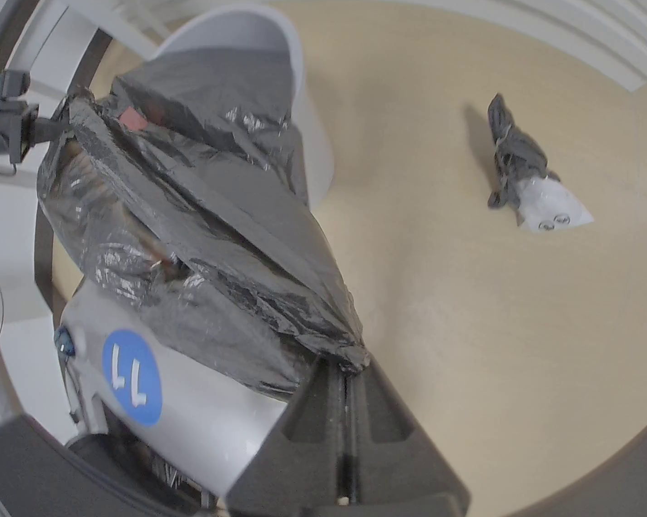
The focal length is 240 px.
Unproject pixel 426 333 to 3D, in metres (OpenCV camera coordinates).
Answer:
(0.167, 0.128, 0.363)

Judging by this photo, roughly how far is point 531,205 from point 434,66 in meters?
0.294

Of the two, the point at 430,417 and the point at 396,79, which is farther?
the point at 430,417

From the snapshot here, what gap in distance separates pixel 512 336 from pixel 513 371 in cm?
7.7

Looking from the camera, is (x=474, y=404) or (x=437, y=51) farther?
(x=474, y=404)

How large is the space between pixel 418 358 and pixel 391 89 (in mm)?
467

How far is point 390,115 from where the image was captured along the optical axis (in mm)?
341

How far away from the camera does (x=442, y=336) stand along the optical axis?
357mm

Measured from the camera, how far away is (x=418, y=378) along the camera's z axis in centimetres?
37.6

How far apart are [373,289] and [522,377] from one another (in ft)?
1.113

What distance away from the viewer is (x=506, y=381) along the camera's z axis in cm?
33.8

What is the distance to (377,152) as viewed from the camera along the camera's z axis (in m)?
0.354

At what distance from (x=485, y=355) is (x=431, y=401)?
12.7 cm

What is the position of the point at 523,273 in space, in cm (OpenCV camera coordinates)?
(32.8, 3.3, 31.1)

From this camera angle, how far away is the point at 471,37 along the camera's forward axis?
0.277 metres

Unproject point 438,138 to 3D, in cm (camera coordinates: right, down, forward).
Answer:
(18.7, -19.4, 32.6)

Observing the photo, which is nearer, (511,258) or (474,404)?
(511,258)

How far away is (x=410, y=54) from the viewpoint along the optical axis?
12.45 inches

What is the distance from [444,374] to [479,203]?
0.978 ft

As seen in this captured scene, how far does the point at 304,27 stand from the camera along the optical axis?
1.172ft

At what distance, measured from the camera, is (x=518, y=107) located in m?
0.279
